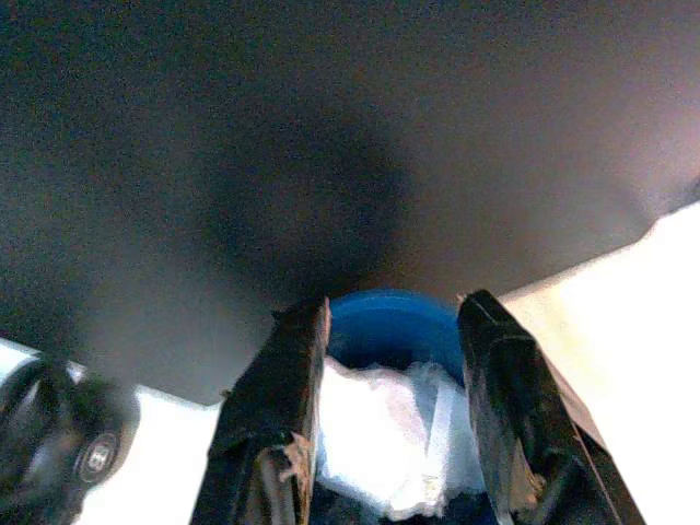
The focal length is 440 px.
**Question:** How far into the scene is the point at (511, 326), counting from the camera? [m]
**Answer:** 0.084m

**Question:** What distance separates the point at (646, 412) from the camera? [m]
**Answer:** 0.606m

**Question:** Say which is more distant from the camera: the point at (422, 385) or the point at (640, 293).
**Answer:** The point at (640, 293)

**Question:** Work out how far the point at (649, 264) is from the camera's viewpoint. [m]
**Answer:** 0.691m

